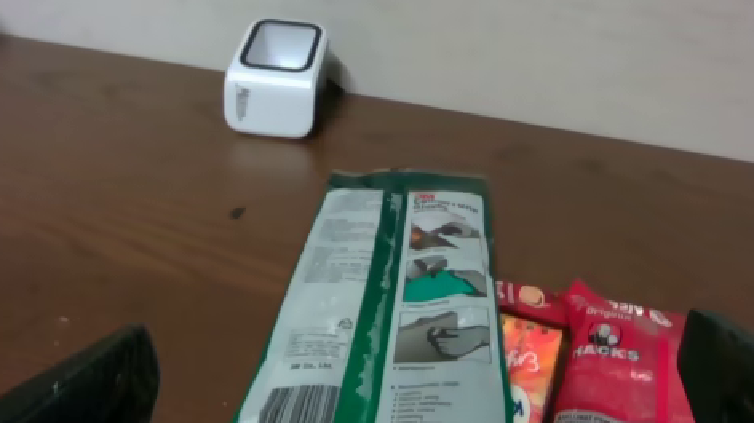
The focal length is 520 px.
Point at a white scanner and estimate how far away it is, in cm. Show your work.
Position in the image: (275, 71)
Endpoints: (227, 72), (324, 83)
Size in the image = sqrt((324 - 227)**2 + (83 - 72)**2) = 98 px
Physical size ~ 9.3 cm
Depth = focal length * physical size / size in the image = 520 * 9.3 / 98 = 49.3 cm
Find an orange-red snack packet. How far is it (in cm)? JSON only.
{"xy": [531, 337], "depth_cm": 28.7}
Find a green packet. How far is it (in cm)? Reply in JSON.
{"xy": [377, 390], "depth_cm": 25.4}
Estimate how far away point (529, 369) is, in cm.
26.6
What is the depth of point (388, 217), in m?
0.388
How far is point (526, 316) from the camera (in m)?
0.319
